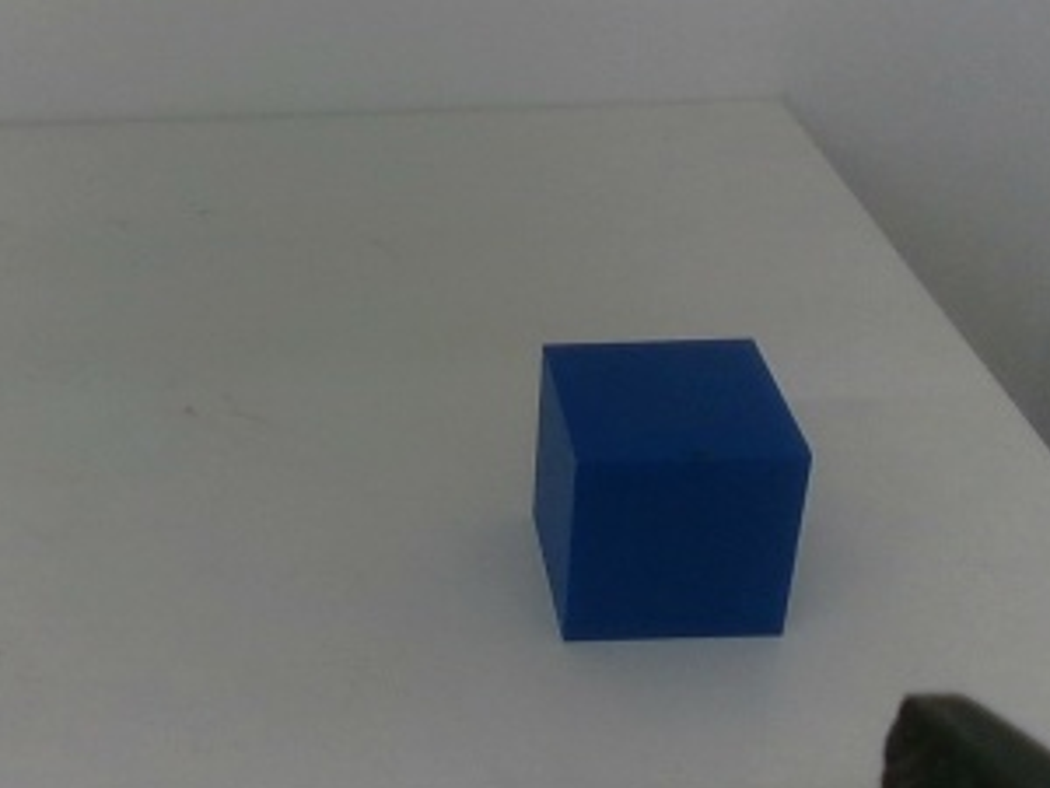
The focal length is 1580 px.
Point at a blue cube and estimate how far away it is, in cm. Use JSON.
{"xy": [677, 457], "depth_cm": 34.0}
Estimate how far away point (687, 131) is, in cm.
62.4
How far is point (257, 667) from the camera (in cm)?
36.1
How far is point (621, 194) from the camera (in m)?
0.57
